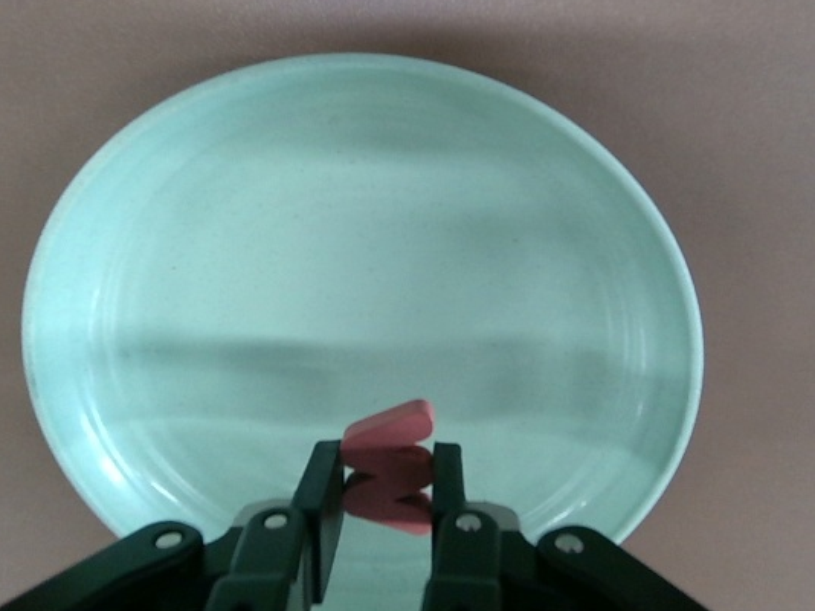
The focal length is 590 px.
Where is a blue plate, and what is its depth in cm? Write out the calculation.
Pixel: (319, 242)
Edges: (26, 294), (695, 299)
Span in the image = sqrt((695 - 26)^2 + (299 - 294)^2) = 669 px
Real span ≈ 18.3 cm
Distance from the camera = focal length * real span / span in the image = 590 * 18.3 / 669 = 16.1 cm
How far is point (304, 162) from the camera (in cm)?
16.7
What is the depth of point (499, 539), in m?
0.114
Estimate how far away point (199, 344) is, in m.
0.191
